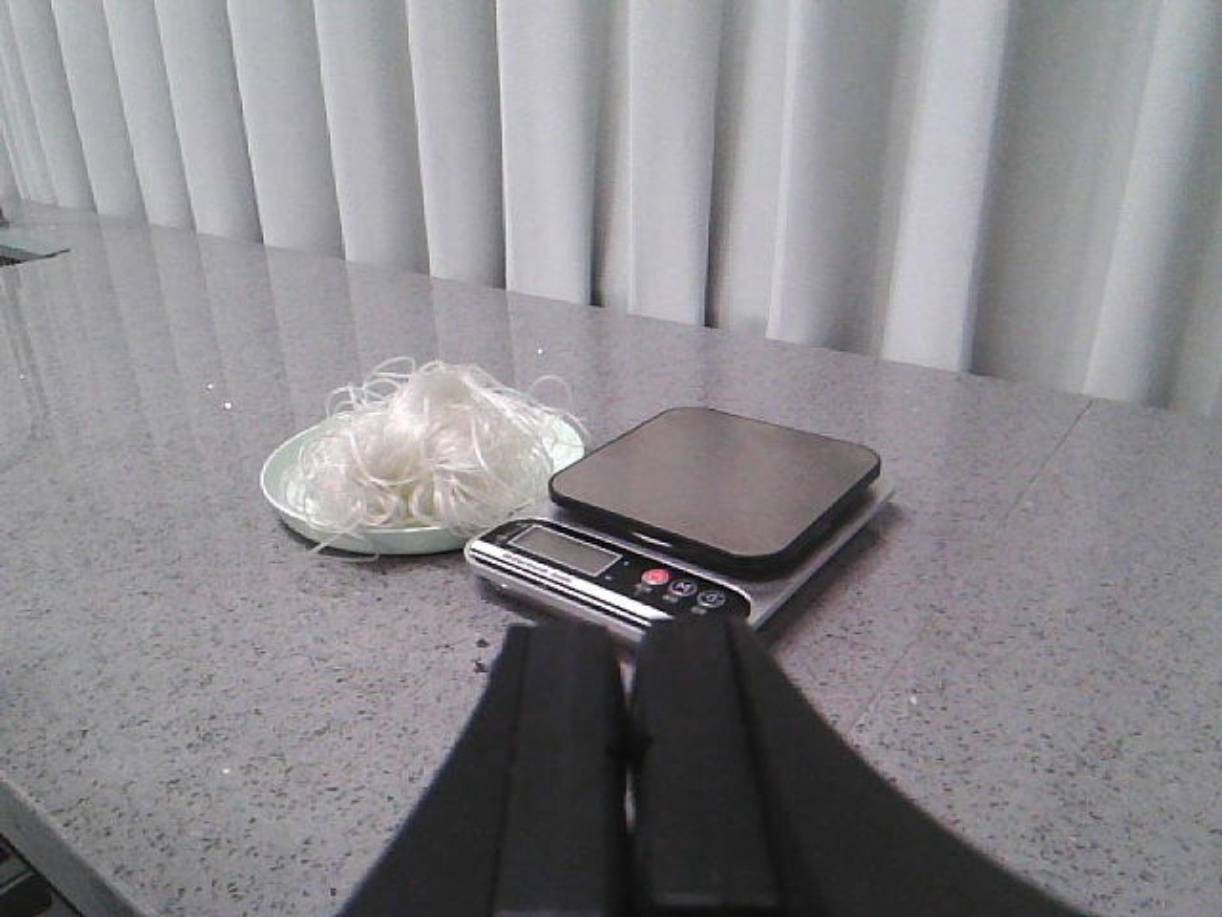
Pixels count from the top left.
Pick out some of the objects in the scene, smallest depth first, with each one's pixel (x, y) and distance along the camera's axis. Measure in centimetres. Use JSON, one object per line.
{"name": "black digital kitchen scale", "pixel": [686, 511], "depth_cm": 45.6}
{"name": "white rice noodle bundle", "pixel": [453, 447], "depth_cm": 47.8}
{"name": "pale green plate", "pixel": [403, 539], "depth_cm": 47.9}

